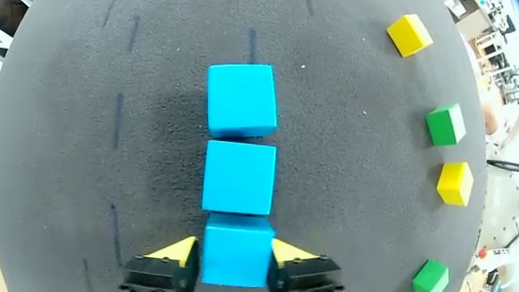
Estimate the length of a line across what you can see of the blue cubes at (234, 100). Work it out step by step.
Real size ≈ 3.0 cm
Edge pixels: (207, 100), (275, 100)
Size in pixels = 275 − 207 = 68 px
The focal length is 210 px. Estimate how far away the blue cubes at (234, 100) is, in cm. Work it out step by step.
Distance from the camera = focal length × real size / size in pixels = 210 × 3.0 / 68 = 9.3 cm
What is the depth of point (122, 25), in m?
0.117
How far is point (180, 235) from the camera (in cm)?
11.4
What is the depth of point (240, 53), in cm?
11.8
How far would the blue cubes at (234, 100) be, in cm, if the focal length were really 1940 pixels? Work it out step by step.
Distance from the camera = focal length × real size / size in pixels = 1940 × 3.0 / 68 = 85.6 cm
